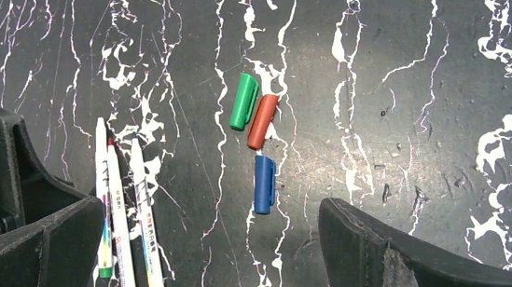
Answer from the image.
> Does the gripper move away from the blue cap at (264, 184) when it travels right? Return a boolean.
False
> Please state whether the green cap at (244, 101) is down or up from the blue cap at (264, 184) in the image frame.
Up
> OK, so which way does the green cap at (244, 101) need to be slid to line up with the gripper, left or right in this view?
Left
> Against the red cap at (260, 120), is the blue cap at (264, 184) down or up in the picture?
Down
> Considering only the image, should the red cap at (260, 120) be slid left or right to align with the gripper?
Left
